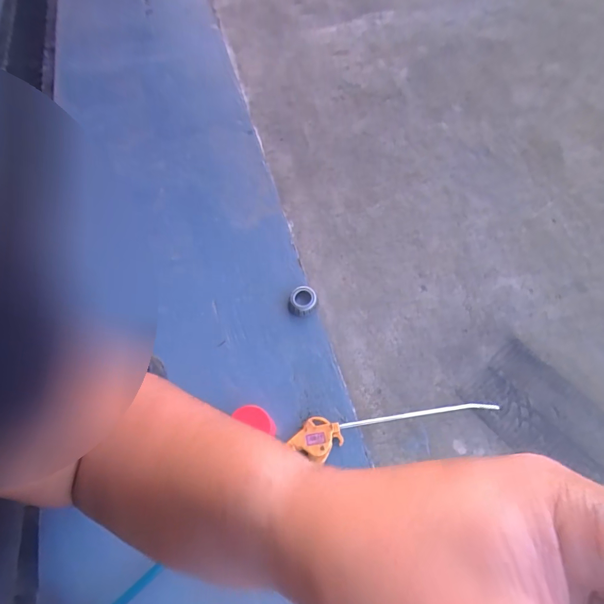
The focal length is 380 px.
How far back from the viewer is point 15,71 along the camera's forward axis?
3.797 ft

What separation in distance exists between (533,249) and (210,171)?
705 millimetres

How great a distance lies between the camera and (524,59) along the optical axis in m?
1.004

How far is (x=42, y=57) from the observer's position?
1122 millimetres

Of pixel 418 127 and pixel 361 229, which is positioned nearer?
pixel 361 229

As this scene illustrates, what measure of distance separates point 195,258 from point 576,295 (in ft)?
2.336

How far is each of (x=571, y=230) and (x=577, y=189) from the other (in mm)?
99

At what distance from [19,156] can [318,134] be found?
0.774 meters

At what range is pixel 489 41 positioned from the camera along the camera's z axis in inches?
40.95

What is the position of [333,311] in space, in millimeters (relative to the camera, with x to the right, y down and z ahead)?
(56, 16, 680)

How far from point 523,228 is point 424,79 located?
47.9 cm

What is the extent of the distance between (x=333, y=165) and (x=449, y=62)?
493 mm

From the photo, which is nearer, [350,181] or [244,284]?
[244,284]

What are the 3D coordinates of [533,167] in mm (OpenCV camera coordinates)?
(503, -291, 824)

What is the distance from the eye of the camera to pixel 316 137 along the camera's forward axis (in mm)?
916

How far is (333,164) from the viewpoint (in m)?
0.868

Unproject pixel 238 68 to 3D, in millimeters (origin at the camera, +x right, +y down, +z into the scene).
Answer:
(-190, -695, 1131)

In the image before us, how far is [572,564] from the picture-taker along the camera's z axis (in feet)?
0.337

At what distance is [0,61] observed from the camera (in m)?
1.165

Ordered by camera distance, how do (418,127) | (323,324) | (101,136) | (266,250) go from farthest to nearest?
(101,136), (418,127), (266,250), (323,324)

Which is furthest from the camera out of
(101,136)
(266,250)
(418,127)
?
(101,136)

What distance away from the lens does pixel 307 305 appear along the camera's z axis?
2.198 ft

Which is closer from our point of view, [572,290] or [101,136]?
[572,290]
